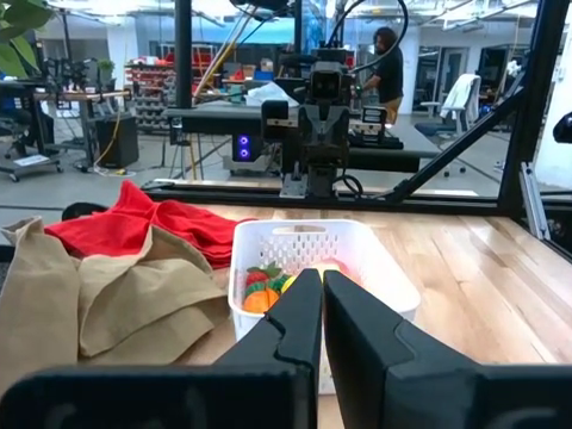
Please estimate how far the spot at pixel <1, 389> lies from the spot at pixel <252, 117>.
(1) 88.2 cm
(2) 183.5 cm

1

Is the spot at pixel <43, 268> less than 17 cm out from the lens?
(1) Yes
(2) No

2

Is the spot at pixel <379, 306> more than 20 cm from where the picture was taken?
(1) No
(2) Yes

1

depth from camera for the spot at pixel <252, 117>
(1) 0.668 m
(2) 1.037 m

2

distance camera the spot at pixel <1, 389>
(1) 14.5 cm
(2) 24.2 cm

2

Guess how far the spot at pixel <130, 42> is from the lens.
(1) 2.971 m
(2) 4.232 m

2

